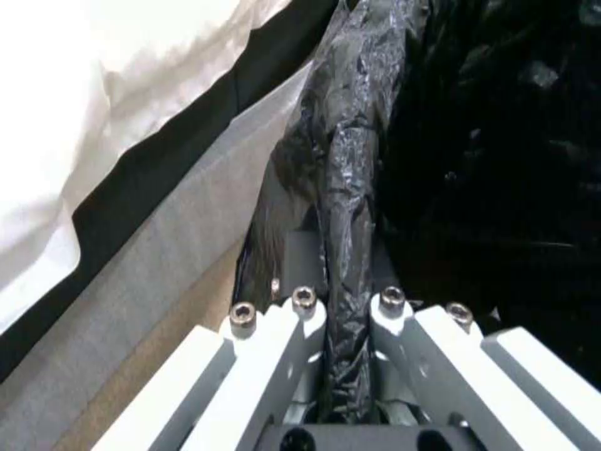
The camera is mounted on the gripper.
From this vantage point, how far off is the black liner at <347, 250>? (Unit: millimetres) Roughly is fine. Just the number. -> 93
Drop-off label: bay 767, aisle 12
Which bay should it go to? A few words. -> Bay 767
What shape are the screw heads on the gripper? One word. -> Round
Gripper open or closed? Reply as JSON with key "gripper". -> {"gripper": "open"}
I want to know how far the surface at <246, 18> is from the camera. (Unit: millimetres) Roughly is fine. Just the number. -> 358
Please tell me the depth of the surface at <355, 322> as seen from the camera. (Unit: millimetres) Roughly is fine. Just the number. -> 88
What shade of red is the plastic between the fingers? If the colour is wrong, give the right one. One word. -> Black
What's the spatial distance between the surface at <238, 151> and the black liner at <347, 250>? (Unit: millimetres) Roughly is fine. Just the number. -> 434
